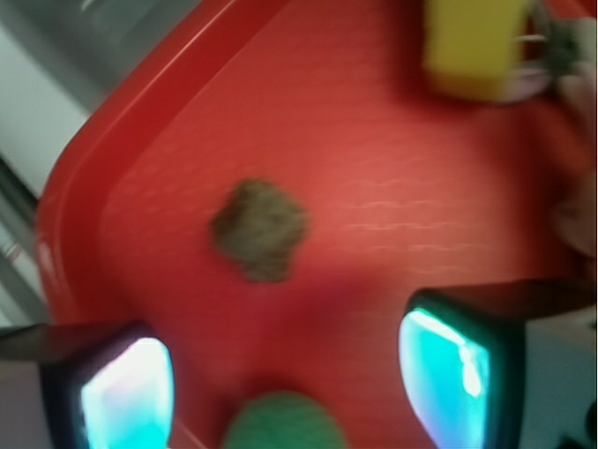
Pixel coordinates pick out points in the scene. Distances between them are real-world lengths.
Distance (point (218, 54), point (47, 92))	81 mm
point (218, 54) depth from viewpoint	118 mm
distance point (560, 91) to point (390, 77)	66 mm
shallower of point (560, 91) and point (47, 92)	point (560, 91)
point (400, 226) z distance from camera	114 mm
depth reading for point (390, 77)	118 mm
